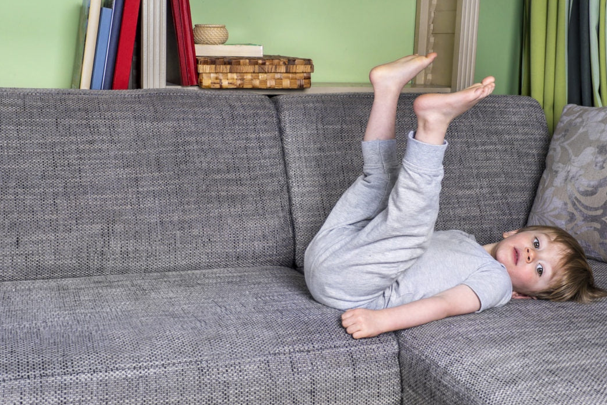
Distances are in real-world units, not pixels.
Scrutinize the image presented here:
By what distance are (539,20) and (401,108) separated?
0.85 meters

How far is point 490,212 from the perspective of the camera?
176 cm

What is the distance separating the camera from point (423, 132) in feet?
3.99

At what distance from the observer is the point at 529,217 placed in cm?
176

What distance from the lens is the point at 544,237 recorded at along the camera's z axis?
1473mm

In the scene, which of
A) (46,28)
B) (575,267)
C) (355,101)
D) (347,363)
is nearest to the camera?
(347,363)

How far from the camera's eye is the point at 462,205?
68.6 inches

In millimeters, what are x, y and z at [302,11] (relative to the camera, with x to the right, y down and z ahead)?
(-2, -646, 2408)

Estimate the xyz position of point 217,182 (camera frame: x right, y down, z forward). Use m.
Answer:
(-0.19, -0.05, 1.61)

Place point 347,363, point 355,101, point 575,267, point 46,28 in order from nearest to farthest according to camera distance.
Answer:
point 347,363 < point 575,267 < point 355,101 < point 46,28

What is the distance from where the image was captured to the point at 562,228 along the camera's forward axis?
5.46ft

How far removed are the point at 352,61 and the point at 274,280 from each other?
124 cm

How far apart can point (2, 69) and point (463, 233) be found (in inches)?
57.2

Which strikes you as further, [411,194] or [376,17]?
[376,17]

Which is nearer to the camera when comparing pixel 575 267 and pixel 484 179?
pixel 575 267

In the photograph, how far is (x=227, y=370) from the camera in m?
1.10

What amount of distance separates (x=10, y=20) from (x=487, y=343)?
1.70 meters

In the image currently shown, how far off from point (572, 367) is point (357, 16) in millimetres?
1707

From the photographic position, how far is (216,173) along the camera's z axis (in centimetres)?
161

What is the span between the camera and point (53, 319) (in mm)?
1206

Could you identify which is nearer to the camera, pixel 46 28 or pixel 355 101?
pixel 355 101

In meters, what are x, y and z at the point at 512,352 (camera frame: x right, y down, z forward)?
(0.33, 0.23, 1.10)

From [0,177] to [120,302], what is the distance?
15.8 inches
